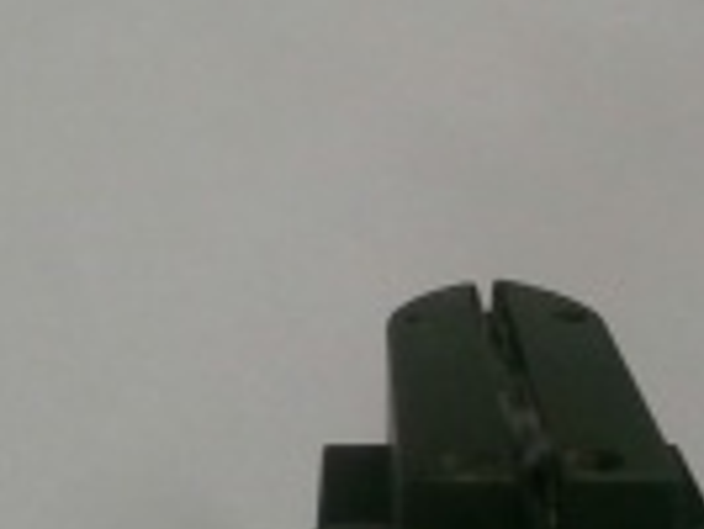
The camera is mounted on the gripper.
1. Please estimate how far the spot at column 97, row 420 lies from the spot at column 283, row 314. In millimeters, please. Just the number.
37
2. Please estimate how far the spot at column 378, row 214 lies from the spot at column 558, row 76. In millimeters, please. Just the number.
45
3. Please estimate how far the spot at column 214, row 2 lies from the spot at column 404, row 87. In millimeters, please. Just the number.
48
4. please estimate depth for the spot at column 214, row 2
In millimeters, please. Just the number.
246
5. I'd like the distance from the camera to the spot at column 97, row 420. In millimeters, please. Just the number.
197
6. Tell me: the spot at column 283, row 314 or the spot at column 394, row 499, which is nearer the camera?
spot at column 394, row 499
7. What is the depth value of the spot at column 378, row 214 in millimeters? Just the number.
212
